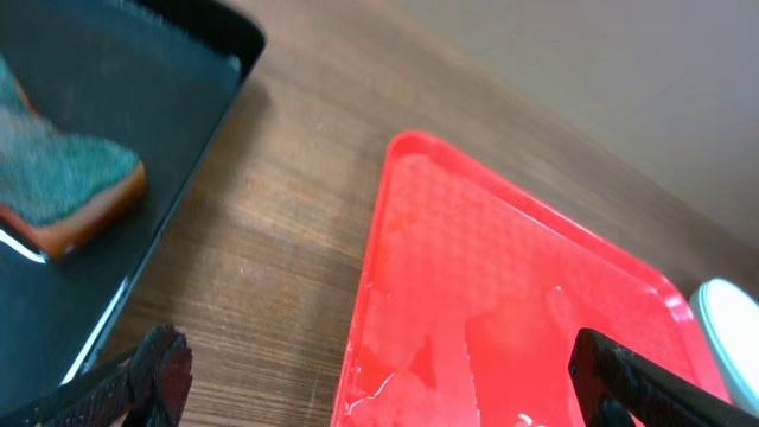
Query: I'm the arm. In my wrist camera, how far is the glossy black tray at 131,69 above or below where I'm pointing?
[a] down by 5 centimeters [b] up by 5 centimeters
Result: [b]
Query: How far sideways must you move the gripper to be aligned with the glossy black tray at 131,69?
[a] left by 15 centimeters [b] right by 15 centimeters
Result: [a]
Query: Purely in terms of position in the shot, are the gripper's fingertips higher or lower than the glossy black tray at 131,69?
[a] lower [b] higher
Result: [a]
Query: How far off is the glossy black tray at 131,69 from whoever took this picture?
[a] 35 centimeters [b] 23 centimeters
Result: [b]
